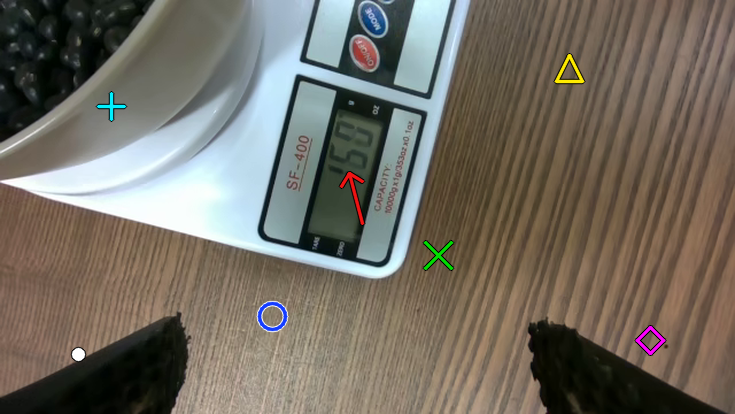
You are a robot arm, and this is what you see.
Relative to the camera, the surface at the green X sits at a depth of 173 millimeters.
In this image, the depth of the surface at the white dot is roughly 175 millimeters.
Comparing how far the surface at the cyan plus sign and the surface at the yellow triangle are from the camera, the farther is the surface at the yellow triangle.
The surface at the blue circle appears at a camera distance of 175 millimeters.
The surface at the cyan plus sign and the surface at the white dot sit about 159 millimeters from each other.
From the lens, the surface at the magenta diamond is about 175 millimeters away.
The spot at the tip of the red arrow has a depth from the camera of 154 millimeters.
